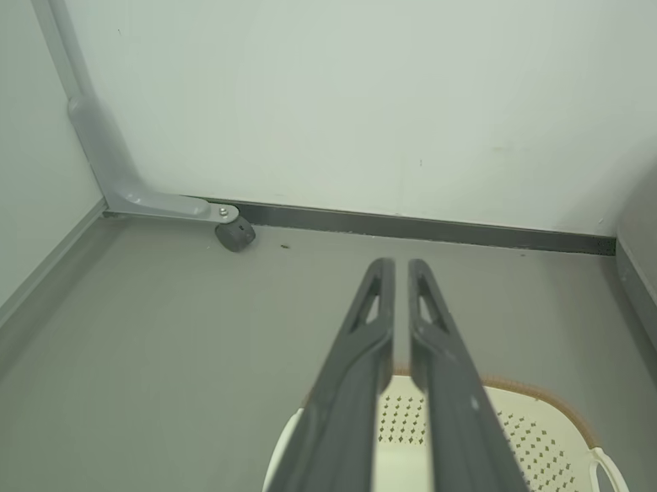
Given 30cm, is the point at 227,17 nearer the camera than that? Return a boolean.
false
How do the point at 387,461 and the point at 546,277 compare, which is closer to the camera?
The point at 387,461 is nearer.
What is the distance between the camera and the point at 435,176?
72.3cm from the camera.
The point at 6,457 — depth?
52.9cm, roughly.
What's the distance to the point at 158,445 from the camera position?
Roughly 53.7cm from the viewpoint.
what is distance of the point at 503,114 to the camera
I'd say 62.5cm.
